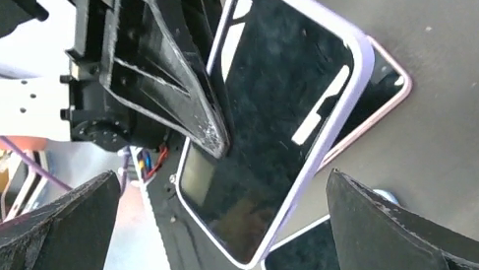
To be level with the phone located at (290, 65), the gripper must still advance 4.4 cm.
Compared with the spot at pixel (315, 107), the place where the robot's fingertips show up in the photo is lower.
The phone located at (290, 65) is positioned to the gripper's right.
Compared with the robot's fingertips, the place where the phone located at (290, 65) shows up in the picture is higher.
